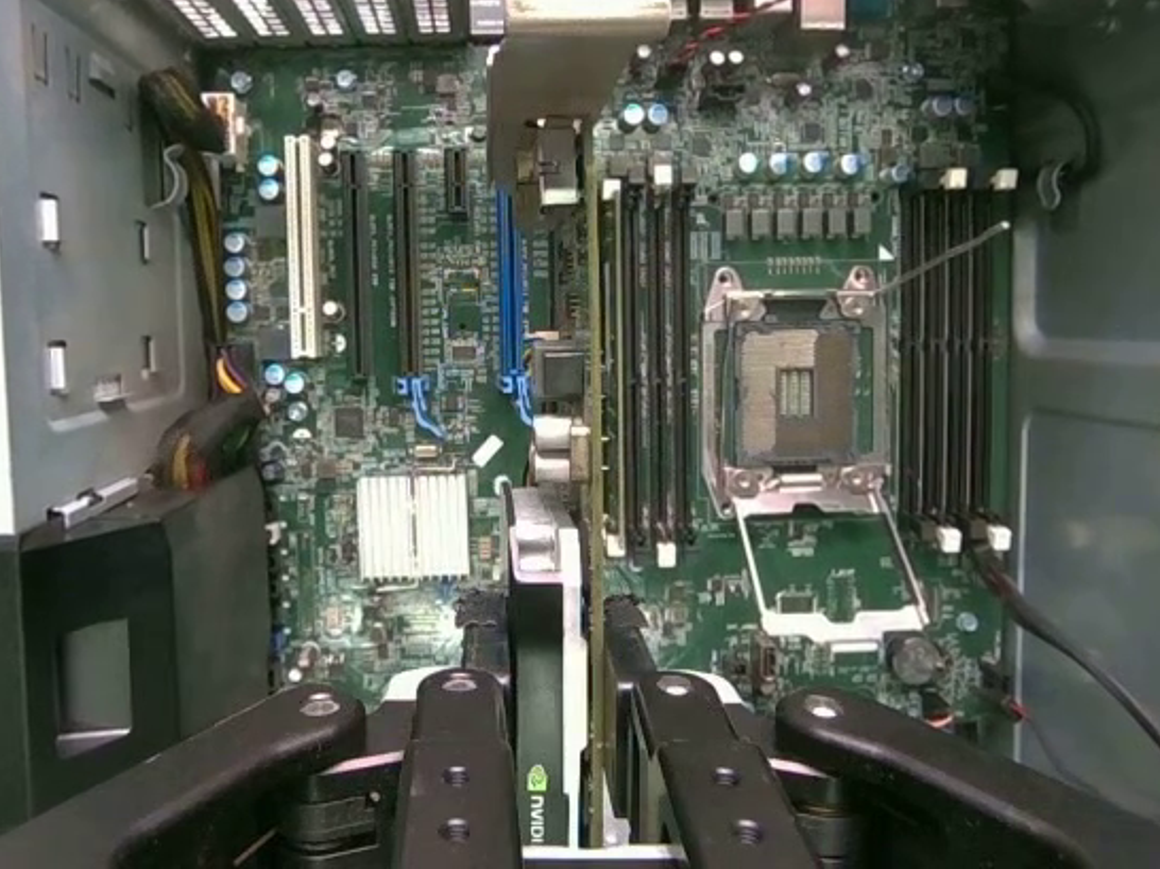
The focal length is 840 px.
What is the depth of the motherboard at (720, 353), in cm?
34.3
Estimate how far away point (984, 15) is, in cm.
33.7
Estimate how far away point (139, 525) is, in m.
0.22
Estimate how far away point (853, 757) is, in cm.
9.3
